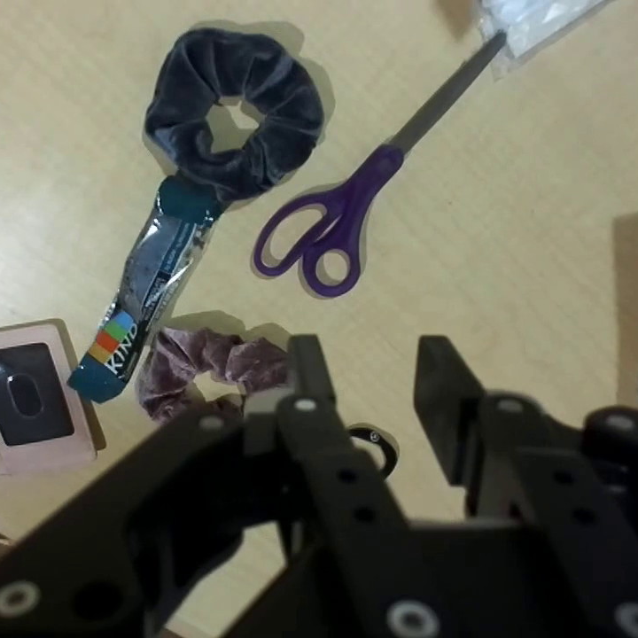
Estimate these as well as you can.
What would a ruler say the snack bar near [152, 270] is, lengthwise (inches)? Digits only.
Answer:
6.2
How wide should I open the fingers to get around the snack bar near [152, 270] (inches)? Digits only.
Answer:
1.4
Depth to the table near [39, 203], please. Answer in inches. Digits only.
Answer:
16.3
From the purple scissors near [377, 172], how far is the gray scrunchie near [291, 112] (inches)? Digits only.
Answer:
2.5
